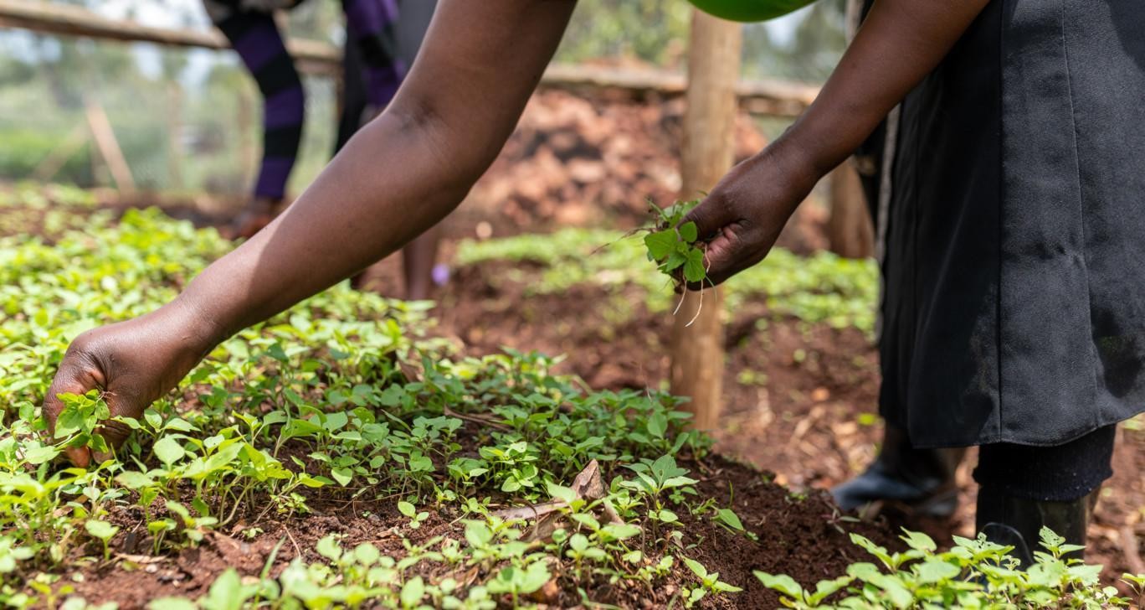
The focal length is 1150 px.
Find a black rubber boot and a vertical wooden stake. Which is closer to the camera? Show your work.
Black rubber boot: pixel (905, 479), depth ≈ 207.9 cm
Vertical wooden stake: pixel (696, 179), depth ≈ 233.5 cm
Compare the depths: 207.9 < 233.5
Answer: black rubber boot
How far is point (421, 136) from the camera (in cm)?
161.4
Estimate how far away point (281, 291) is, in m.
1.550
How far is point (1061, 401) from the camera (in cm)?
150.3
